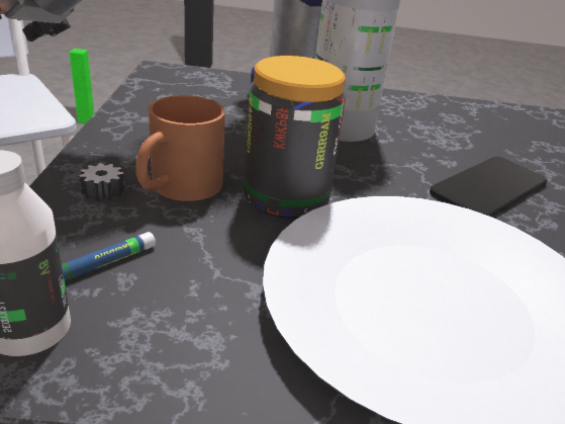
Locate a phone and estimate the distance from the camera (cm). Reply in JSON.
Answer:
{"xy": [488, 186], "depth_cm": 58.9}

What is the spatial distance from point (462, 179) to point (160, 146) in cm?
32.6

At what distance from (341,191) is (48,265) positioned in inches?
12.36

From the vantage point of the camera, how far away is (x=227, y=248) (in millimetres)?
467

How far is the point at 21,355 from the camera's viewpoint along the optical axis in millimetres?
352

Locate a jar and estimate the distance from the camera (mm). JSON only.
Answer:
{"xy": [292, 135], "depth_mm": 463}

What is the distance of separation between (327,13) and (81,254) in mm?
374

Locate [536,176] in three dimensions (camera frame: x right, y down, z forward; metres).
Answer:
(0.293, -0.041, 0.622)

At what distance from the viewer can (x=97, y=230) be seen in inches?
18.62

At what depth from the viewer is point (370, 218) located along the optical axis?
0.502m

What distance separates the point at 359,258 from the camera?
46.5 centimetres

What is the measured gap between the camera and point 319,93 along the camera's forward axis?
450 mm

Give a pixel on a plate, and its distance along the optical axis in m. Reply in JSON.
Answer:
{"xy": [445, 320], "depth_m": 0.408}

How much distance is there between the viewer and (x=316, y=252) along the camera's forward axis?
0.454 metres

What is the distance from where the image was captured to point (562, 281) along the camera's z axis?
44.2cm

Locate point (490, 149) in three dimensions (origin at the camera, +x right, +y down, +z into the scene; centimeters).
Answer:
(26.8, -8.1, 69.5)

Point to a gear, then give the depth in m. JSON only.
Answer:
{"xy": [102, 181], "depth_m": 0.506}
